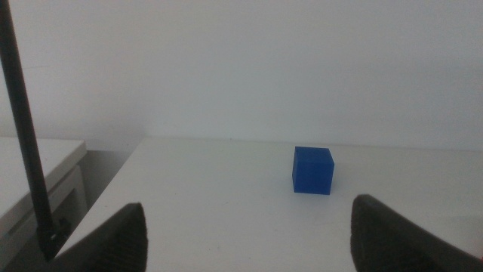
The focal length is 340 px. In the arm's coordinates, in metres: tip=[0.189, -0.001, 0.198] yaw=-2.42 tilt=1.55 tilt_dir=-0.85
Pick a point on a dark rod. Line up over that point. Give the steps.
Dark rod: at (9, 50)
Going straight down, the gripper lands: below the picture
Error right in the picture ≈ -0.259 m
Error up in the picture ≈ 0.288 m
Picture right, in the arm's axes = (cos(yaw), sin(yaw)) = (cos(-2.42), sin(-2.42)) = (-0.751, -0.661)
Picture up, in the arm's axes = (-sin(yaw), cos(yaw)) = (0.661, -0.751)
Move = error right × picture right + error up × picture up = -0.259 × (-0.751, -0.661) + 0.288 × (0.661, -0.751) = (0.385, -0.045) m
New position = tip + move = (0.189, -0.001) + (0.385, -0.045) = (0.574, -0.046) m
Length of the move = √(0.385² + (-0.045)²) = 0.388 m
Lined up before moving (within 0.02 m)? 0.388 ≥ 0.02, so no
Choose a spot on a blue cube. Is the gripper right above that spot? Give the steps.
Blue cube: at (312, 172)
Going straight down, the gripper lands: below the picture
Error right in the picture ≈ 0.106 m
Error up in the picture ≈ 0.330 m
Picture right, in the arm's axes = (cos(yaw), sin(yaw)) = (cos(-2.42), sin(-2.42)) = (-0.751, -0.661)
Picture up, in the arm's axes = (-sin(yaw), cos(yaw)) = (0.661, -0.751)
Move = error right × picture right + error up × picture up = 0.106 × (-0.751, -0.661) + 0.330 × (0.661, -0.751) = (0.139, -0.318) m
New position = tip + move = (0.189, -0.001) + (0.139, -0.318) = (0.328, -0.319) m
Length of the move = √(0.139² + (-0.318)²) = 0.347 m
Lined up (within 0.02 m)? 0.347 ≥ 0.02, so no
